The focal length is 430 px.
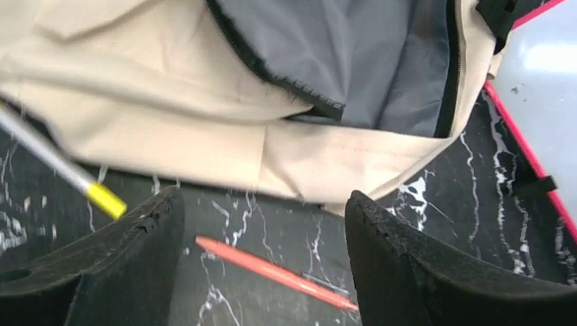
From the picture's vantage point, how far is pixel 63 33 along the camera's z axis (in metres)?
0.265

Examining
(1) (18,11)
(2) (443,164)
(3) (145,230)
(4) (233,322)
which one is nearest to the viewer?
(3) (145,230)

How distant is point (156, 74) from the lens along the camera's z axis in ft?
0.938

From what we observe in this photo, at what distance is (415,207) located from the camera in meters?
0.383

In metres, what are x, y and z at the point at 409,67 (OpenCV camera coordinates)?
(0.099, -0.079, 0.349)

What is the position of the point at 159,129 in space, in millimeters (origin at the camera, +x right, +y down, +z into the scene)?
(-94, -25, 304)

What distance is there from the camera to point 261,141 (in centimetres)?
31.9

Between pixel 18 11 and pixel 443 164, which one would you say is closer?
pixel 18 11

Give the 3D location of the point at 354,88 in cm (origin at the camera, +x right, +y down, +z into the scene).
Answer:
(5.4, -6.1, 34.9)

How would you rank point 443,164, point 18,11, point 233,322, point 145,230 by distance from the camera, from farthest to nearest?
point 443,164, point 233,322, point 18,11, point 145,230

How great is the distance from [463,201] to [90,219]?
0.319m

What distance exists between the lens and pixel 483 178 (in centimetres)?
40.3

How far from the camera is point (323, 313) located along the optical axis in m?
0.353

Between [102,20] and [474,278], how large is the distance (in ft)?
0.909

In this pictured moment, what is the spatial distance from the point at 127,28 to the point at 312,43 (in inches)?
5.08

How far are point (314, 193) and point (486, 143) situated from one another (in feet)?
0.647

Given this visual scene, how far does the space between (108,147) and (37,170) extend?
64 millimetres

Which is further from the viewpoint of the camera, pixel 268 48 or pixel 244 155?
pixel 244 155

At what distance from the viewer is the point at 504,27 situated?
0.337 meters

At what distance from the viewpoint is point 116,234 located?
0.324 feet

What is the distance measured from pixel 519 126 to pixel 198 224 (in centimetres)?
29.4

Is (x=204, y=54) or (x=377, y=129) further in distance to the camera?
(x=377, y=129)

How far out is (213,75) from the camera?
29.6 centimetres
